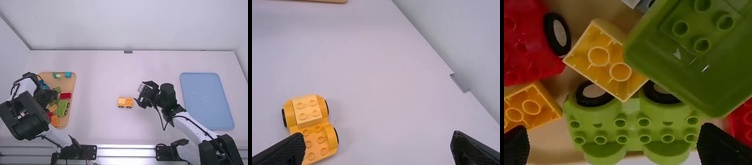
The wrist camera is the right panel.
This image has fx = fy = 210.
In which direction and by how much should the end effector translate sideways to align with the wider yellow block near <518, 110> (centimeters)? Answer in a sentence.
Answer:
The off-center distance of the wider yellow block near <518, 110> from the gripper centerline is 6.7 cm to the left.
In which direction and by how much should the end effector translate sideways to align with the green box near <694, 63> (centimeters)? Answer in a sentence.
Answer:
The off-center distance of the green box near <694, 63> from the gripper centerline is 4.2 cm to the right.
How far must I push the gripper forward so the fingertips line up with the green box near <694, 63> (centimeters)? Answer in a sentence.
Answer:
In the gripper's forward direction, the gap from the tips to the green box near <694, 63> measures 2.6 cm.
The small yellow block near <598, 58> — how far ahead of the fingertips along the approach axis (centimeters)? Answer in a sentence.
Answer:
The fingertips would draw level with the small yellow block near <598, 58> after a forward move of 4.3 cm.
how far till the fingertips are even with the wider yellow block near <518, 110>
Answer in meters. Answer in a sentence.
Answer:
The approach-axis offset between the TCP and the wider yellow block near <518, 110> is 0.046 m.
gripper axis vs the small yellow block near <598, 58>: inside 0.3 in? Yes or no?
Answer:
No.
